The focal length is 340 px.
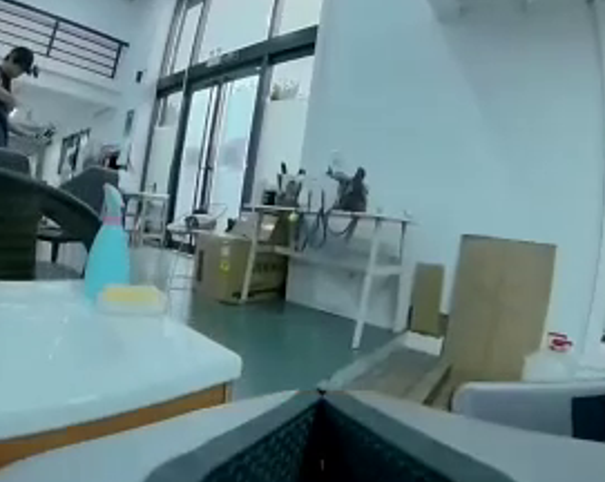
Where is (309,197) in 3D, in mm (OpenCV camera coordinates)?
(39, -259, 1983)

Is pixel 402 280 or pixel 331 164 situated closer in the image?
pixel 402 280

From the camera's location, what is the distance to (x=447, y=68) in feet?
7.074

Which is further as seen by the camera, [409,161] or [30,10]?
[30,10]

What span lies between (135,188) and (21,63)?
321.7 cm

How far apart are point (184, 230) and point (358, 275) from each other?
4.763ft

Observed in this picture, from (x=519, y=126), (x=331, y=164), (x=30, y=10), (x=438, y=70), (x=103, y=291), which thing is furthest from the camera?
(x=30, y=10)

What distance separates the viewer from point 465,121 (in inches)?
82.62

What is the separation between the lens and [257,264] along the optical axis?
2.513 metres

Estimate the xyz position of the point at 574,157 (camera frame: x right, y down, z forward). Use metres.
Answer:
(1.674, -0.499, 1.687)

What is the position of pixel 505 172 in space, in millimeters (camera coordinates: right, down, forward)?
(1314, -432, 1949)

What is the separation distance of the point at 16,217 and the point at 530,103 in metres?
2.586

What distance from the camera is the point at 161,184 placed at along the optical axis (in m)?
4.721

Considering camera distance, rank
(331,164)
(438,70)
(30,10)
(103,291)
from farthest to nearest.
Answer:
(30,10) → (331,164) → (438,70) → (103,291)

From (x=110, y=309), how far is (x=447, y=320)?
82.16 inches

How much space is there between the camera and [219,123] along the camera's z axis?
4054 millimetres

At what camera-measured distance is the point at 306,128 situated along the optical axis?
9.417 feet

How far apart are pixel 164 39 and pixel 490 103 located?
5212 millimetres

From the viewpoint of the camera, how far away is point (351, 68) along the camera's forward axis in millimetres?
2618

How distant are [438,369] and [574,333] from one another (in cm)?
88.1

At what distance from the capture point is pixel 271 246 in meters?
2.543

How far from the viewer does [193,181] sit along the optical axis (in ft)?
14.125
